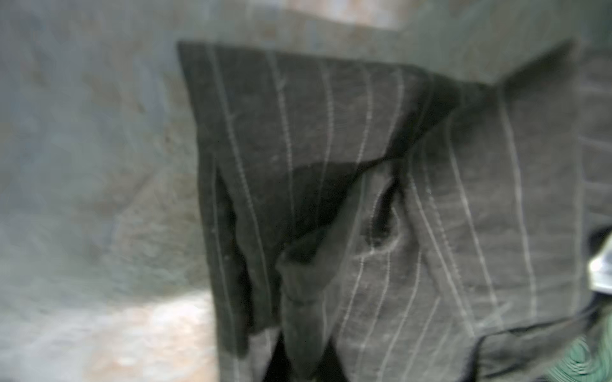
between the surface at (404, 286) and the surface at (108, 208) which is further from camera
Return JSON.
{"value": "surface at (404, 286)"}
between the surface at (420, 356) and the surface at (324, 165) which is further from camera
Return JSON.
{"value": "surface at (420, 356)"}
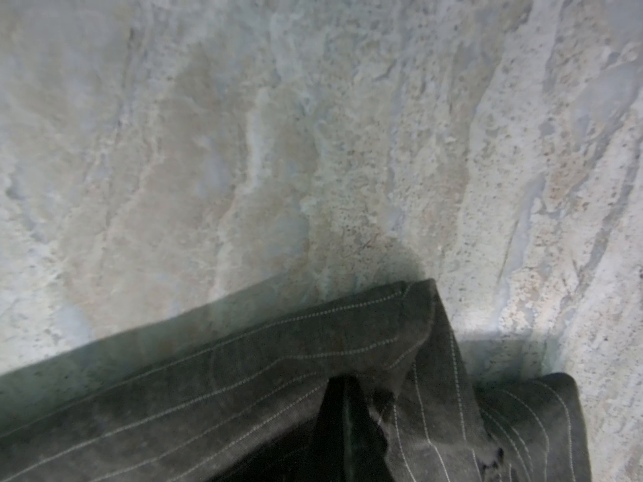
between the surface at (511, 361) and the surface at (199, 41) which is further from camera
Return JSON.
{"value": "surface at (511, 361)"}
